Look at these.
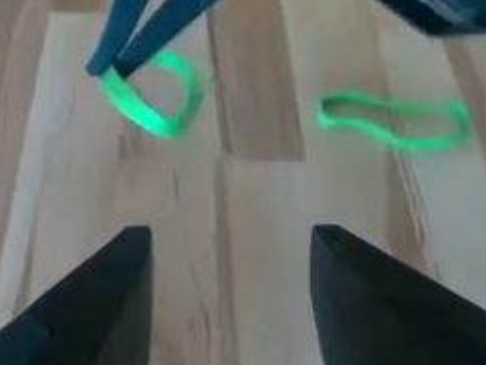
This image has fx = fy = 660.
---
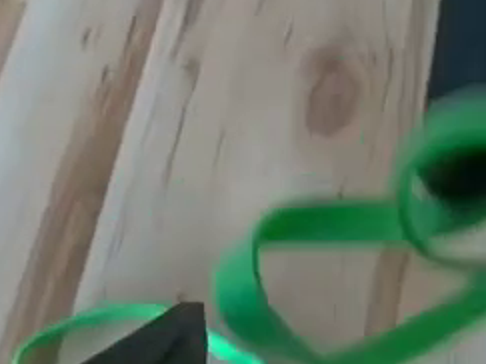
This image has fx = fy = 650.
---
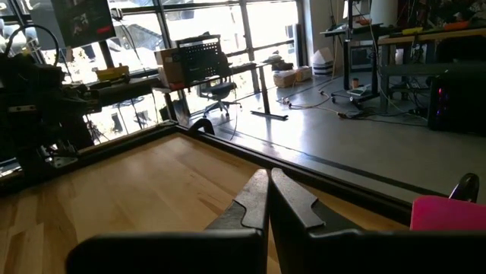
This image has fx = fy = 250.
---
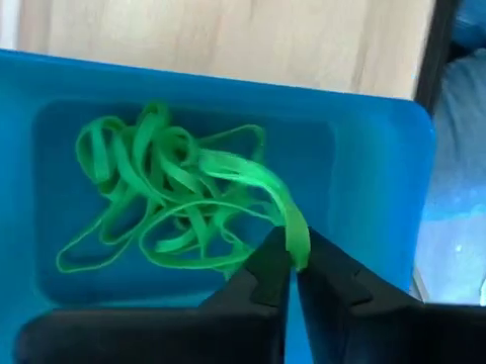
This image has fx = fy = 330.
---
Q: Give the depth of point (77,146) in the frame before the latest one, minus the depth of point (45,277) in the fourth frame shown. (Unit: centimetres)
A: 73cm
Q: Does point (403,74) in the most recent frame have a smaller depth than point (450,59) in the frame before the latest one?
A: yes
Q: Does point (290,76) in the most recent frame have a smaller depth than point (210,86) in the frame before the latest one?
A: yes
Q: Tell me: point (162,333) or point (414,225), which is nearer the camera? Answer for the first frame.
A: point (162,333)
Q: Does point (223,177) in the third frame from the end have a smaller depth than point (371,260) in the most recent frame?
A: no
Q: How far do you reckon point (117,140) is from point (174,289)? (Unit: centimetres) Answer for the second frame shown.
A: 5cm
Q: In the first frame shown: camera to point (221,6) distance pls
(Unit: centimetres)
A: 37cm
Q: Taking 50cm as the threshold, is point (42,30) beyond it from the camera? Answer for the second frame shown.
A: no
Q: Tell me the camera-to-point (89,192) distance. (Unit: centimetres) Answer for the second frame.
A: 21cm
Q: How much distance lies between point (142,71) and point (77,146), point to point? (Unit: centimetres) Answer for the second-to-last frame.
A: 291cm
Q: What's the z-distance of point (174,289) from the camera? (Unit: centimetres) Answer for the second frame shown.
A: 20cm
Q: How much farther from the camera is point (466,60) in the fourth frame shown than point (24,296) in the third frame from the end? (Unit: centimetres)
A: 22cm
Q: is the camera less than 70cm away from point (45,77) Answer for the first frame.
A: yes
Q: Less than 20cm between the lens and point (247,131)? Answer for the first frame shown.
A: no
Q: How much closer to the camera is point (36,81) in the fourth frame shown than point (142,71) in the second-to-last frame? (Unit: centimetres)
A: 336cm
